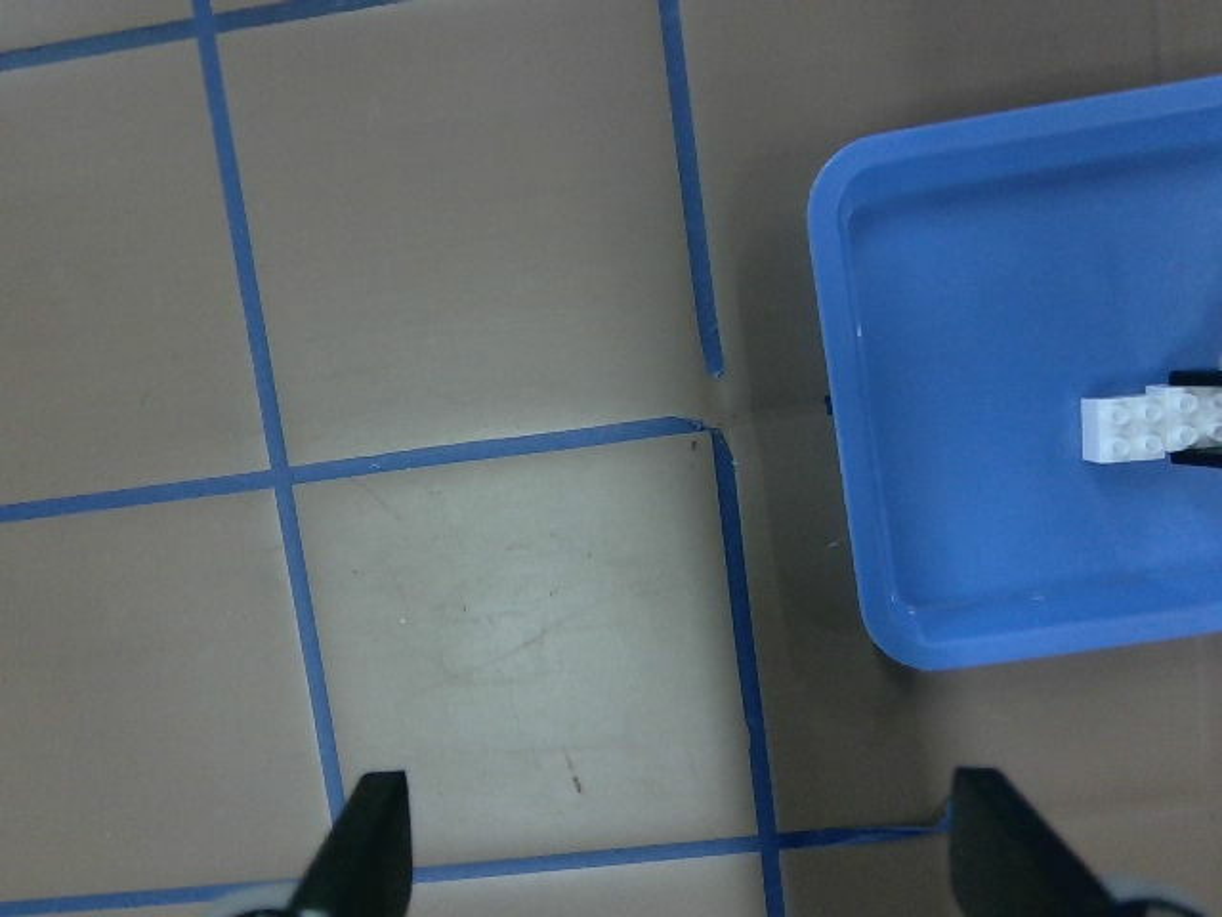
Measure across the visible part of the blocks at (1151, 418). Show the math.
True size ≈ 3.6 cm
Edge pixels: (1149, 387), (1155, 459)
Size in pixels = √((1155 − 1149)² + (459 − 387)²) = 72 px
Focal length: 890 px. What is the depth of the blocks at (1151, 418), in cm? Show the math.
Depth = focal length × true size ÷ size in pixels = 890 × 3.6 ÷ 72 = 44.5 cm
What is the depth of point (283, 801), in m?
0.507
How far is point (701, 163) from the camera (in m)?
0.455
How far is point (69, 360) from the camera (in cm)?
48.5
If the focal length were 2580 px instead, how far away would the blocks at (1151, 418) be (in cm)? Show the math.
Depth = focal length × true size ÷ size in pixels = 2580 × 3.6 ÷ 72 = 129.0 cm
